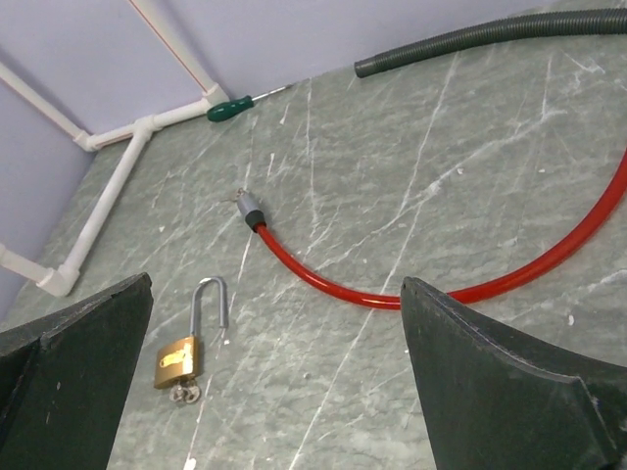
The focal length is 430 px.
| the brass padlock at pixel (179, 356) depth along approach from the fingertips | 11.8 centimeters |
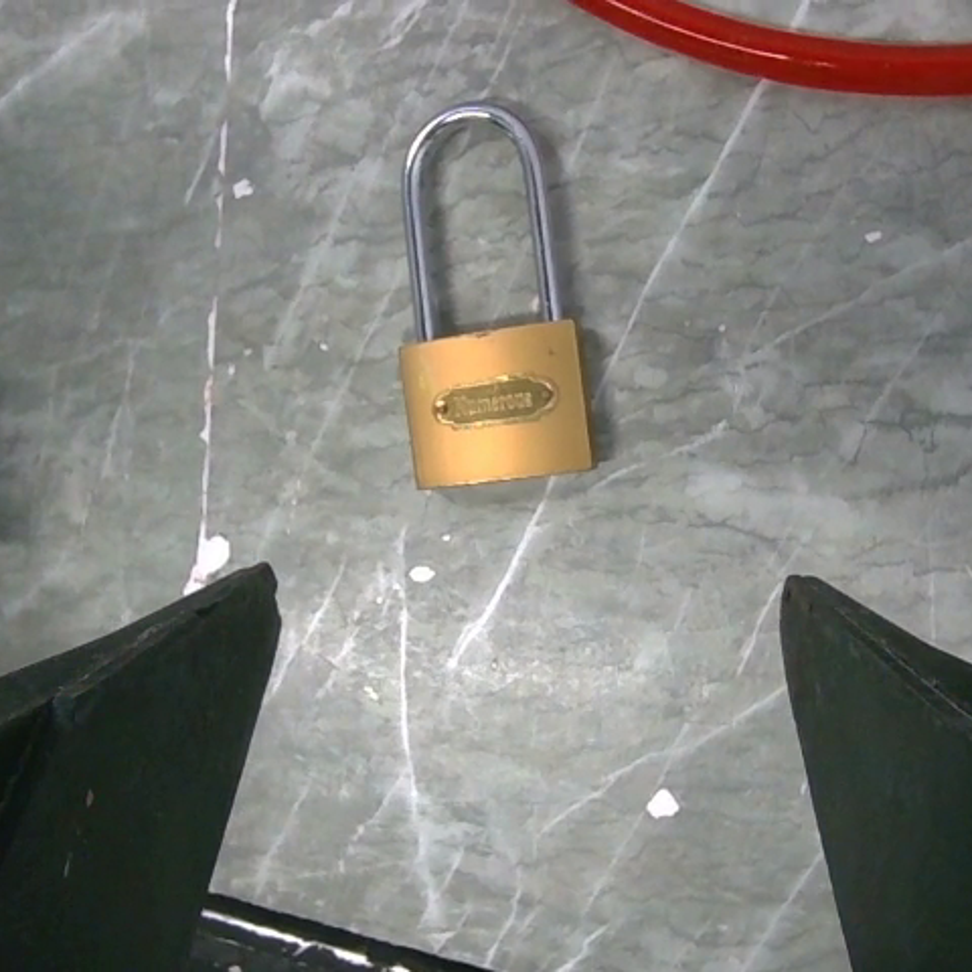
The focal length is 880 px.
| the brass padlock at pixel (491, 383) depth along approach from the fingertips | 10.8 centimeters |
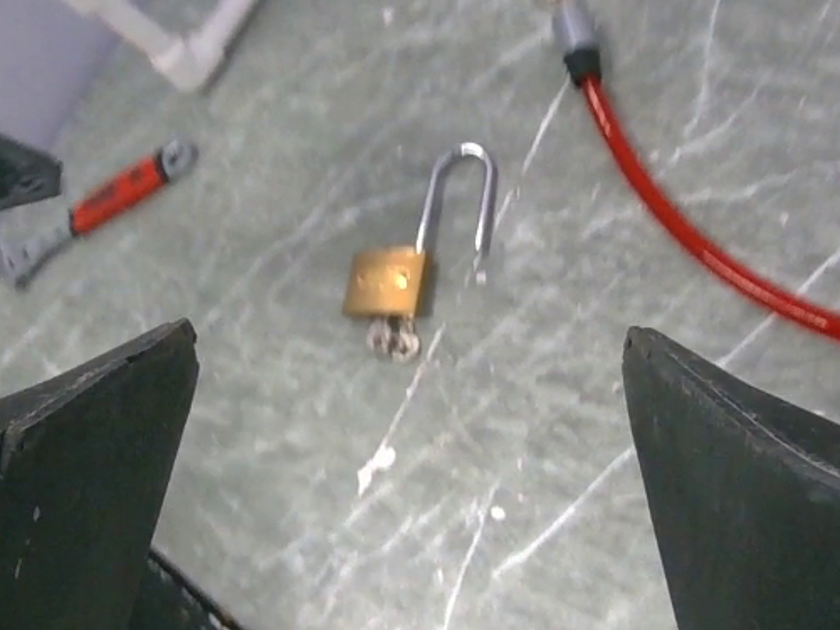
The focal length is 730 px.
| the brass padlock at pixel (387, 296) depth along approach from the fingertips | 19.7 centimeters |
